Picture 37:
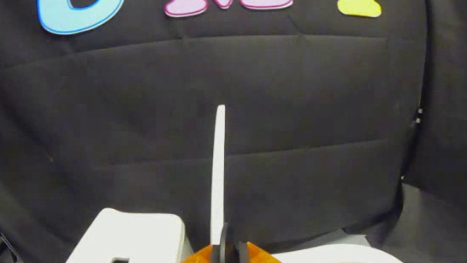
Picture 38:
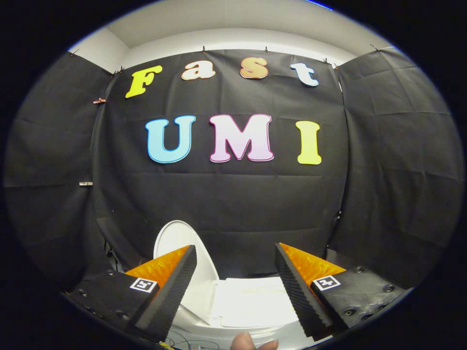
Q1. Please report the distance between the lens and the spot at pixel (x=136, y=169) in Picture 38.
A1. Around 35.0 inches.

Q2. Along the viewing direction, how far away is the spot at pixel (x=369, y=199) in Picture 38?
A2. Around 26.6 inches.

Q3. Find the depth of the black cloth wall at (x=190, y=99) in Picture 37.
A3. Around 31.9 inches.

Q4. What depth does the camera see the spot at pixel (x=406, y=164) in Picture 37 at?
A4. Around 40.2 inches.

